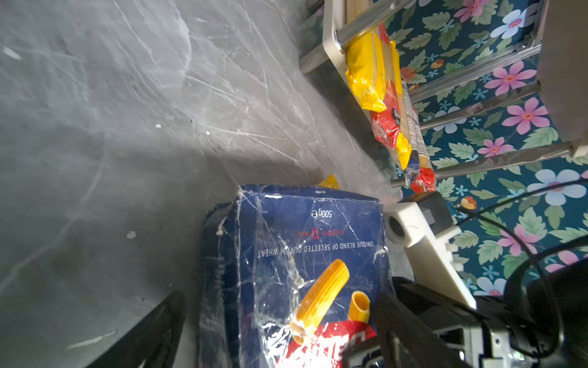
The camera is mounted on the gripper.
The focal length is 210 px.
> To reach the Barilla pack near (x=297, y=274), how far do I go left or right, up or down, forward or back? I need it in millimetres.
7 millimetres right, 2 millimetres up and 13 millimetres forward, relative to the hand.
